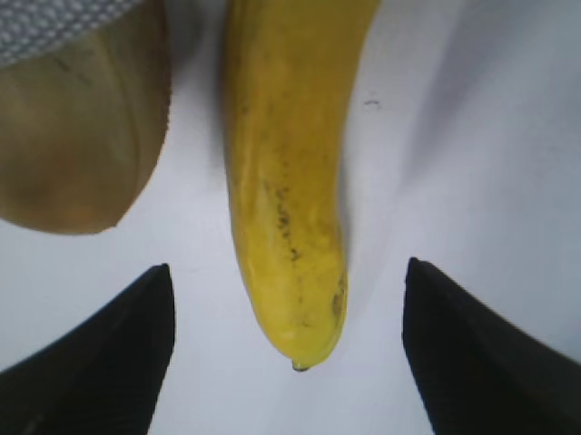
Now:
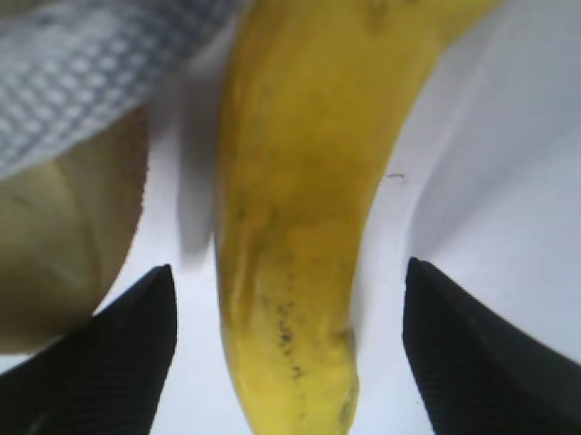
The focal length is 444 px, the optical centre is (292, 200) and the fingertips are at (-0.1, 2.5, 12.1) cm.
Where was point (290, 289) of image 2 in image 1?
[285, 175]
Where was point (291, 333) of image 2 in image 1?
[288, 216]
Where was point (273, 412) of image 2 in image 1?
[276, 296]
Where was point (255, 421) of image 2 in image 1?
[261, 308]
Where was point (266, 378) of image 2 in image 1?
[269, 260]
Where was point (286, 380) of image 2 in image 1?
[286, 261]
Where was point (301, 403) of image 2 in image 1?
[299, 286]
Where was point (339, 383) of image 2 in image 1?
[329, 270]
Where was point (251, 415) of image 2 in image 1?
[258, 303]
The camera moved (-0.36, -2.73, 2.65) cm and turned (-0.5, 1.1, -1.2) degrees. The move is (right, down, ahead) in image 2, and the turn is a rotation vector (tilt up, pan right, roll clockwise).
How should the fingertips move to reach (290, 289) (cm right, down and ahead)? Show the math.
Same point in image 1: (285, 175)
Lens distortion: small
Corrected for the turn = (285, 175) rotated by (0.5, -1.1, 1.2) degrees = (277, 171)
Parallax in y = 171 − 289 = -118 px
Pixels from centre = 171 − 200 = -29 px
Depth = (focal length × move down − pixels from centre × move ahead) / parallax = (444 × (-2.73) − (-29) × 2.65) / (-118) = (-1212.12 − (-76.85)) / (-118) = -1135.27 / (-118) = 9.6 cm
Right of the camera = (x − centre x) × depth / focal length = (290 − 292) × 9.6 / 444 = 0.0 cm
Down from the camera = (y − centre y) × depth / focal length = (289 − 200) × 9.6 / 444 = 1.9 cm
Offset = (right, down, depth) − fingertips = (0.0, 1.9, 9.6) − (-0.1, 2.5, 12.1) = (0.1, -0.6, -2.5) cm
Between the fingers? maybe
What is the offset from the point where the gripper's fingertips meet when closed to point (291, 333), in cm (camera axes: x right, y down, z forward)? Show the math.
Same point in image 1: (288, 216)
Lens distortion: small
Corrected for the turn = (288, 216) rotated by (0.5, -1.1, 1.2) degrees = (279, 212)
Parallax in y = 212 − 333 = -121 px
Pixels from centre = 212 − 200 = 12 px
Depth = (focal length × move down − pixels from centre × move ahead) / parallax = (444 × (-2.73) − 12 × 2.65) / (-121) = (-1212.12 − 31.8) / (-121) = -1243.92 / (-121) = 10.3 cm
Right of the camera = (x − centre x) × depth / focal length = (291 − 292) × 10.3 / 444 = 0.0 cm
Down from the camera = (y − centre y) × depth / focal length = (333 − 200) × 10.3 / 444 = 3.1 cm
Offset = (right, down, depth) − fingertips = (0.0, 3.1, 10.3) − (-0.1, 2.5, 12.1) = (0.1, 0.6, -1.8) cm
Between the fingers? yes
